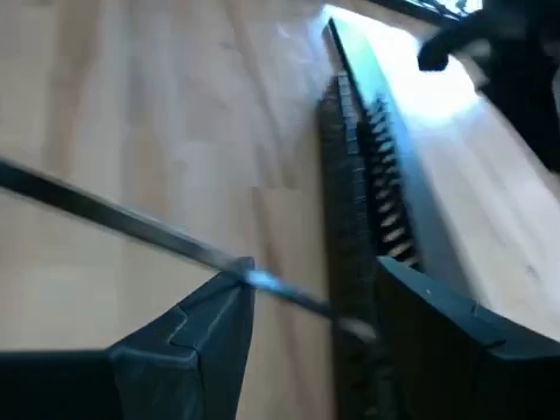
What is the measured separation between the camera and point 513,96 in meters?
0.253

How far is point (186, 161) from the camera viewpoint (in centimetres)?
27.6

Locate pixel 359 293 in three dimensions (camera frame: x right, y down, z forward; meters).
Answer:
(0.053, 0.055, 0.248)

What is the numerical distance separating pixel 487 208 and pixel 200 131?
0.313 meters

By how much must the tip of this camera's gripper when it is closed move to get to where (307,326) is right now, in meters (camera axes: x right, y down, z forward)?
(0.006, 0.055, 0.132)

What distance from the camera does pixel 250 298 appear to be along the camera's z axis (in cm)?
8.9

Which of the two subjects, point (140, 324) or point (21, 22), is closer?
point (140, 324)

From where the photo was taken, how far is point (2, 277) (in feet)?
0.617

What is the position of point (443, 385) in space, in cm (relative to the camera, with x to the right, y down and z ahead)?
(3.0, 3.2, 6.9)

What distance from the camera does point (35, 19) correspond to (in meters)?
0.297

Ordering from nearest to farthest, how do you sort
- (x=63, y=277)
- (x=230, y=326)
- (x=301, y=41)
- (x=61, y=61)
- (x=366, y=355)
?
(x=230, y=326), (x=63, y=277), (x=366, y=355), (x=61, y=61), (x=301, y=41)

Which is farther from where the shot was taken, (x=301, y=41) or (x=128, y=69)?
(x=301, y=41)

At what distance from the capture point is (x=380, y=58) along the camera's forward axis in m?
0.507

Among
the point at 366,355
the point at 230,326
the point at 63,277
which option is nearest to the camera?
the point at 230,326

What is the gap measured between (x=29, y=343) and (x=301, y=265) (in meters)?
0.161

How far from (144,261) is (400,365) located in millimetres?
173

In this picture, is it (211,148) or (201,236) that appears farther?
(211,148)

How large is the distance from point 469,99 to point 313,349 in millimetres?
485

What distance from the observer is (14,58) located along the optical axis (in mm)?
267

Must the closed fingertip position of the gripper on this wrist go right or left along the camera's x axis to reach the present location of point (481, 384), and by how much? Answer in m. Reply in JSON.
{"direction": "right", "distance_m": 0.020}

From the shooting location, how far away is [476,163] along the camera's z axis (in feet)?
1.485

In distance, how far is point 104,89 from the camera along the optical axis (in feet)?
0.933

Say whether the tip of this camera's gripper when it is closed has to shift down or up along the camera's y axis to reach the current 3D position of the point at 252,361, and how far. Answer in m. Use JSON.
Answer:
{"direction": "down", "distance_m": 0.067}

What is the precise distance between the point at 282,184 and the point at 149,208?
105mm

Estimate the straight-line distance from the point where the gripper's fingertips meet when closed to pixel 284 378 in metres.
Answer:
0.133

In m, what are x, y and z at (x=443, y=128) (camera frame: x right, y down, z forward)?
(0.204, -0.101, 0.468)

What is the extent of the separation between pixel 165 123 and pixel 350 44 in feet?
0.805
